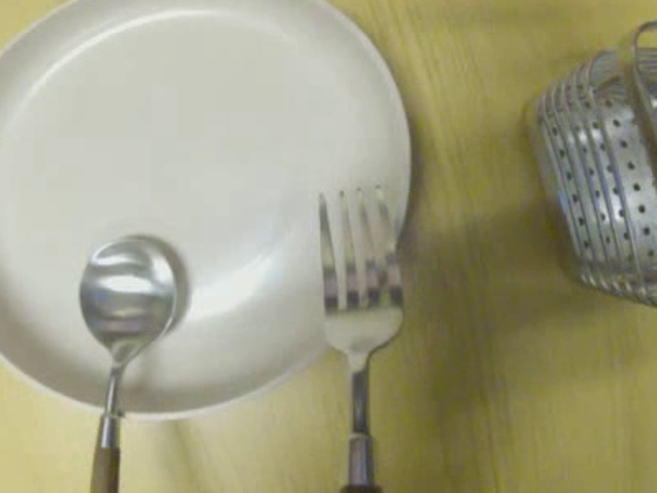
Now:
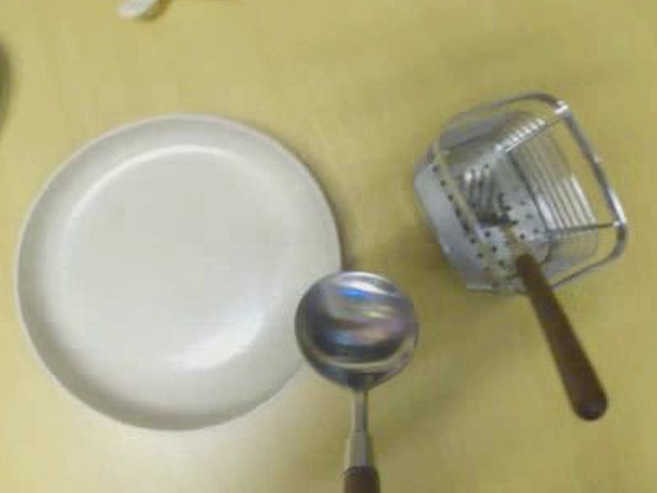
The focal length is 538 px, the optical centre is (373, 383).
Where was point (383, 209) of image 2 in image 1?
[472, 141]
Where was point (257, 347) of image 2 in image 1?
[247, 306]
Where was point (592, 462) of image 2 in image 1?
out of view
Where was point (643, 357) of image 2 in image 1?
out of view
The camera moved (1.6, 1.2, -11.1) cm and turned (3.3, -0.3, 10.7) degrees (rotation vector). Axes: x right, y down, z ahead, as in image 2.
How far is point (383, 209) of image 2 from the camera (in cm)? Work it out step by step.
Match in image 1: (472, 141)
Lens distortion: too large to triangulate
Depth by eye: about 33.5 cm
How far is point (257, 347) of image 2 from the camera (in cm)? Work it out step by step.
Match in image 1: (247, 306)
Lens distortion: too large to triangulate
Depth by eye: about 34.1 cm
